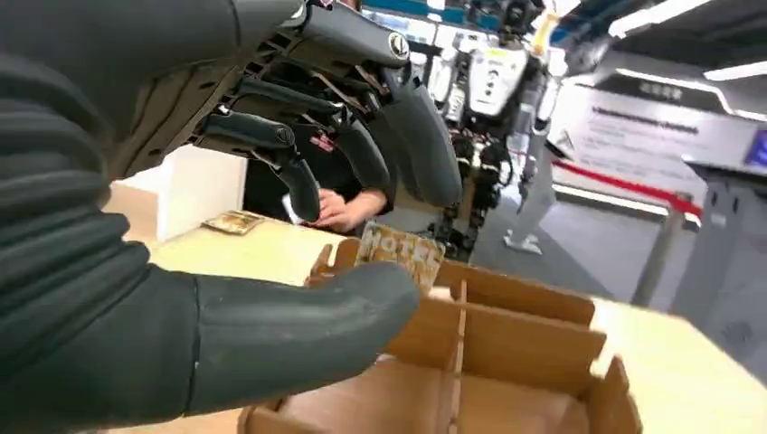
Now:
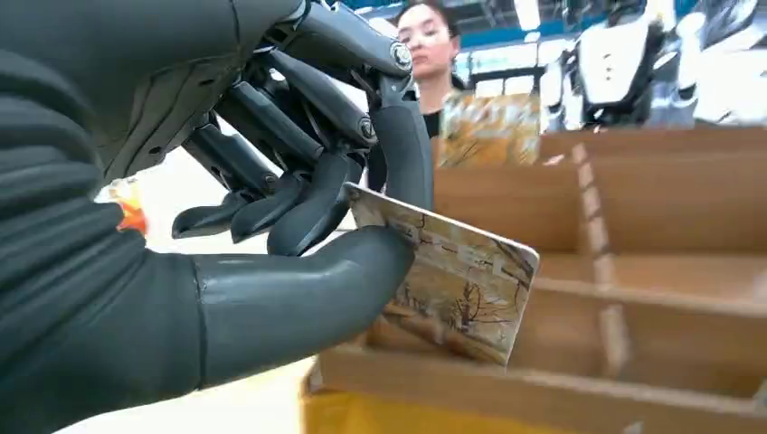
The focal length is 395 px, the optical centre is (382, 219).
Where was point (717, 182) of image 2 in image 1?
[544, 339]
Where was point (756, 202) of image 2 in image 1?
[562, 356]
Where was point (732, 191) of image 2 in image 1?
[550, 347]
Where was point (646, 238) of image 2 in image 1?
[487, 366]
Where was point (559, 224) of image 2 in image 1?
[427, 347]
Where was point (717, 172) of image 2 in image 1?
[546, 332]
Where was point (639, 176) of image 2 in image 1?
[496, 324]
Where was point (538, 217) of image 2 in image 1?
[413, 338]
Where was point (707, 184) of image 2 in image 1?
[537, 339]
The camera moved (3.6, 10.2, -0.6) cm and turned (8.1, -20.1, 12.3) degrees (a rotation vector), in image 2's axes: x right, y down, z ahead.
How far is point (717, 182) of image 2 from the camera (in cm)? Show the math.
In image 1: (544, 339)
Lens distortion: small
Corrected for the turn = (544, 339) rotated by (-8.1, 20.1, -12.3) degrees = (800, 378)
Shift in y = 378 − 182 = 196 px
Pixels from centre = 378 − 219 = 159 px
Depth = (focal length × move down − pixels from centre × move ahead) ÷ shift = (395 × 10.2 − 159 × (-0.6)) ÷ 196 = (4029 − (-95.4)) ÷ 196 = 4124.4 ÷ 196 = 21.0 cm
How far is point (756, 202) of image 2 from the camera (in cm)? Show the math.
In image 1: (562, 356)
Lens distortion: small
Corrected for the turn = (562, 356) rotated by (-8.1, 20.1, -12.3) degrees = (840, 400)
Shift in y = 400 − 202 = 198 px
Pixels from centre = 400 − 219 = 181 px
Depth = (focal length × move down − pixels from centre × move ahead) ÷ shift = (395 × 10.2 − 181 × (-0.6)) ÷ 198 = (4029 − (-108.6)) ÷ 198 = 4137.6 ÷ 198 = 20.9 cm
